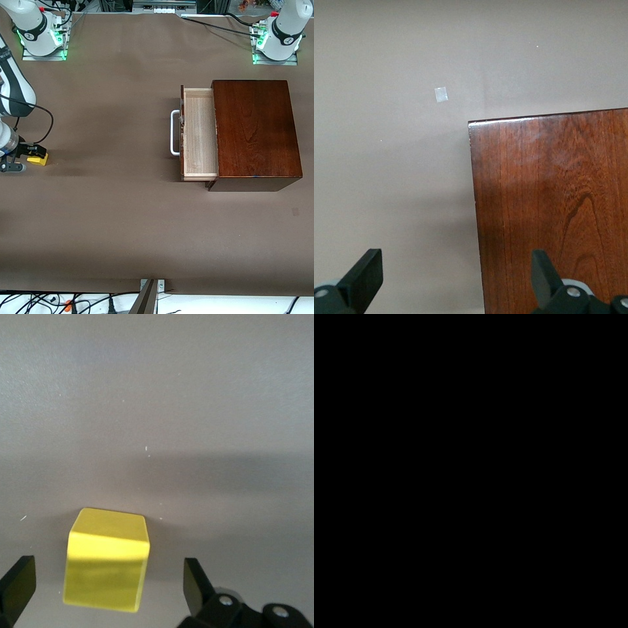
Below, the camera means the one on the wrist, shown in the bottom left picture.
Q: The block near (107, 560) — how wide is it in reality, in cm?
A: Roughly 5.1 centimeters
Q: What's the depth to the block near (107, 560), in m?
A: Roughly 0.156 meters
